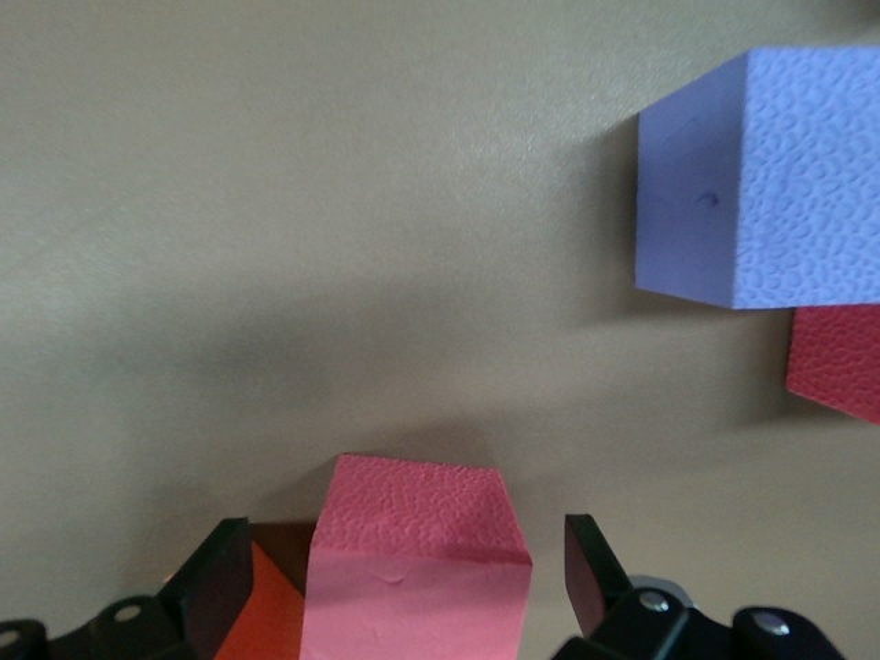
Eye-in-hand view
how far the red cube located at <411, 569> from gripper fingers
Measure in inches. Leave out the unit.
1.1
